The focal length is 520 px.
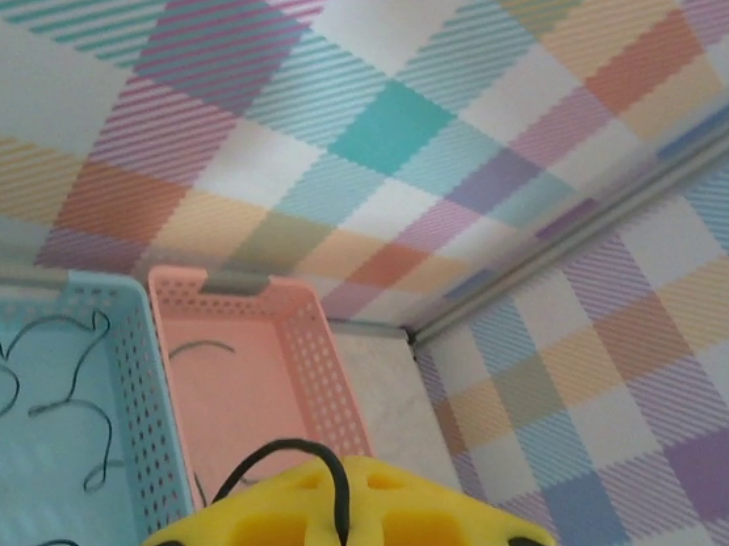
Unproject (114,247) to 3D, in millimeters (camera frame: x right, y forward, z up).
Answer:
(-238, 480, 24)

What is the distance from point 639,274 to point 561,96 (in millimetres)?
308

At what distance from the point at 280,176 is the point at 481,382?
1.674 ft

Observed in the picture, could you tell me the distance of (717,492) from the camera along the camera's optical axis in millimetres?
596

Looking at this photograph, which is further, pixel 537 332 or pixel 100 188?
pixel 537 332

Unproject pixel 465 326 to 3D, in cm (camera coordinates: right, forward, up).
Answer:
(16.6, 85.9, -8.8)

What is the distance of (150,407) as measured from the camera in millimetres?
420

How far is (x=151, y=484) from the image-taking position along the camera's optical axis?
409mm

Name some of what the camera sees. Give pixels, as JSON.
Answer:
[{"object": "black cable", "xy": [281, 444]}]

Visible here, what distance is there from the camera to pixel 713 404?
2.007ft

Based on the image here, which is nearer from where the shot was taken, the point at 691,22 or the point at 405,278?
the point at 691,22

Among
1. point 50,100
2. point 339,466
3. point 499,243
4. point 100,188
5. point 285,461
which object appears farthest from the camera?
point 499,243

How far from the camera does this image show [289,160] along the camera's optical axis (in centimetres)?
45.9

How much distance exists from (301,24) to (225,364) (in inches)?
14.32

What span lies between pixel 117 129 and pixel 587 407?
2.151ft

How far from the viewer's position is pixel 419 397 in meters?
0.785

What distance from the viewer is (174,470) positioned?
15.36 inches

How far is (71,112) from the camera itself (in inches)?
13.79
